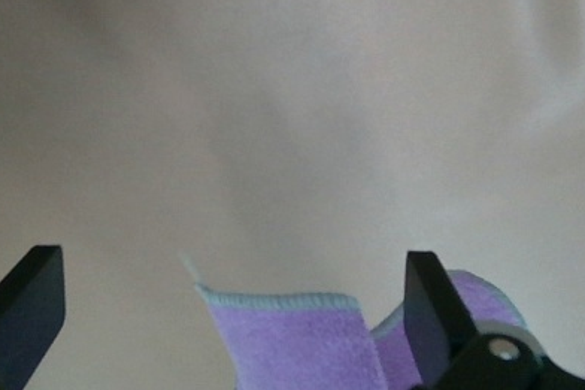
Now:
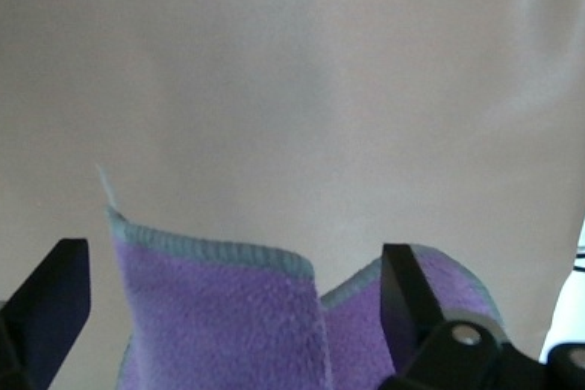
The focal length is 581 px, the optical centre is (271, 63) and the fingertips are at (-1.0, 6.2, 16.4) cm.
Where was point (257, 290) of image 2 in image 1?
[320, 324]
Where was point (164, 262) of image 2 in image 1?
[252, 316]
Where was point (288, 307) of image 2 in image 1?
[343, 332]
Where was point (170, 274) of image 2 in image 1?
[258, 324]
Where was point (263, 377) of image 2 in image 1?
[334, 384]
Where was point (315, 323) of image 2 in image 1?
[365, 341]
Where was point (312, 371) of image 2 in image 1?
[367, 375]
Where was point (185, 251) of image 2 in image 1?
[266, 305]
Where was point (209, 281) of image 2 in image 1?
[286, 324]
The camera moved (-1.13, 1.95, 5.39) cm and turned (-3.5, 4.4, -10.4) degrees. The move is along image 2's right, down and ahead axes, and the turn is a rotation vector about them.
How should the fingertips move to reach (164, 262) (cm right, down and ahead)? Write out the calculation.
In image 1: (252, 316)
Lens distortion: small
Without the rotation = (252, 316) rotated by (3.5, -4.4, 10.4) degrees = (167, 265)
Disparity in x = 167 − 164 = 3 px, too small to triangulate
Estimated depth ≈ 16.1 cm
Right of the camera = (x − centre x) × depth / focal length = (164 − 271) × 16.1 / 581 = -3.0 cm
Down from the camera = (y − centre y) × depth / focal length = (262 − 63) × 16.1 / 581 = 5.5 cm
Offset = (right, down, depth) − fingertips = (-3.0, 5.5, 16.1) − (-1.0, 6.2, 16.4) = (-2.0, -0.7, -0.3) cm
Would the fingertips close on that exact spot? yes
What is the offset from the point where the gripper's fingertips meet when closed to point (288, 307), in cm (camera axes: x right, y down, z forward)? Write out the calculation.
In image 1: (343, 332)
Lens distortion: small
Without the rotation = (343, 332) rotated by (3.5, -4.4, 10.4) degrees = (252, 294)
Disparity in x = 252 − 288 = -36 px
Pixels from centre = 252 − 271 = -19 px
Depth = (focal length × move right − pixels from centre × move ahead) / disparity = (581 × (-1.13) − (-19) × 5.39) / (-36) = (-656.53 − (-102.41)) / (-36) = -554.12 / (-36) = 15.4 cm
Right of the camera = (x − centre x) × depth / focal length = (288 − 271) × 15.4 / 581 = 0.5 cm
Down from the camera = (y − centre y) × depth / focal length = (307 − 63) × 15.4 / 581 = 6.5 cm
Offset = (right, down, depth) − fingertips = (0.5, 6.5, 15.4) − (-1.0, 6.2, 16.4) = (1.5, 0.3, -1.0) cm
Would the fingertips close on that exact spot? yes
